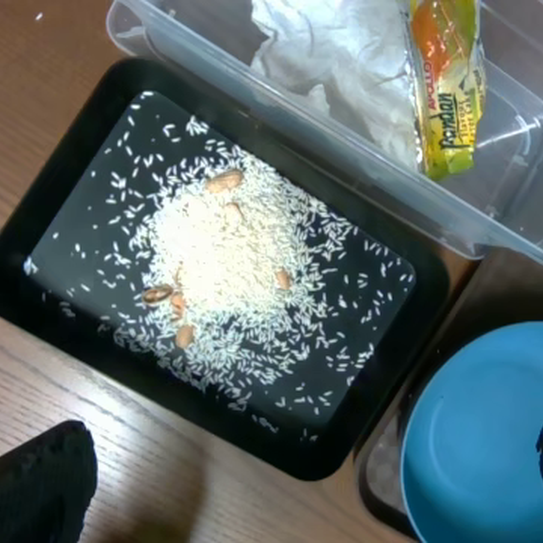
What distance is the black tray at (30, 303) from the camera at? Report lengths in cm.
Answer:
~33.8 cm
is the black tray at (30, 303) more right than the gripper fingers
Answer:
no
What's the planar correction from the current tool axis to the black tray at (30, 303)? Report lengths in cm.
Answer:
left: 19.7 cm, then down: 9.6 cm
